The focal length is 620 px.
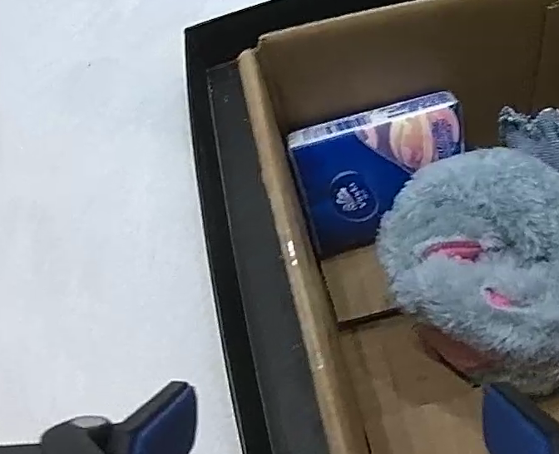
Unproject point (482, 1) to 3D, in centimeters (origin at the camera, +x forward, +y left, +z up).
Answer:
(22.4, -7.9, 9.0)

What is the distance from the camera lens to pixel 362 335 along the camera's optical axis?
25.4cm

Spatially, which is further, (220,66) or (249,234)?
(220,66)

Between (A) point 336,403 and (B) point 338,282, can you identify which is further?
(B) point 338,282

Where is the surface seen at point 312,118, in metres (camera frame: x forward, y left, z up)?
(0.257, -0.013, 0.046)

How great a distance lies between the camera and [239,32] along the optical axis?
0.367 m

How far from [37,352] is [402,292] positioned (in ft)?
0.637

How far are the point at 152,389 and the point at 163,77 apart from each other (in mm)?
211

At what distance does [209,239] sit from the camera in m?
0.270

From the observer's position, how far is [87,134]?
1.256 ft

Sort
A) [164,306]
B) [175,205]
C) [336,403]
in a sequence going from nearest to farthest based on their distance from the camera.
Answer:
[336,403], [164,306], [175,205]

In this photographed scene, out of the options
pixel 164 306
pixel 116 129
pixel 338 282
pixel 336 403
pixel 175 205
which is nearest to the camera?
pixel 336 403

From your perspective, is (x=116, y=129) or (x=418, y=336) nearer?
(x=418, y=336)

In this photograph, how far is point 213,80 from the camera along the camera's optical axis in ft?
1.229

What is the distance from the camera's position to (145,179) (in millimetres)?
345

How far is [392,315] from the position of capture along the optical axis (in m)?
0.256

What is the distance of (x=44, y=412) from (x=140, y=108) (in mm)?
197

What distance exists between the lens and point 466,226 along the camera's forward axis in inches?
8.09

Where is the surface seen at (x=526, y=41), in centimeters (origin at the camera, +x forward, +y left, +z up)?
(24.1, -10.4, 8.0)

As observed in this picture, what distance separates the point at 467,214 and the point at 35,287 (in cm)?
23.3

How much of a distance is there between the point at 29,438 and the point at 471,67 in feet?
0.870

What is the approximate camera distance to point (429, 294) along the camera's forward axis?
20.0 cm

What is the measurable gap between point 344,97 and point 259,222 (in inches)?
3.26
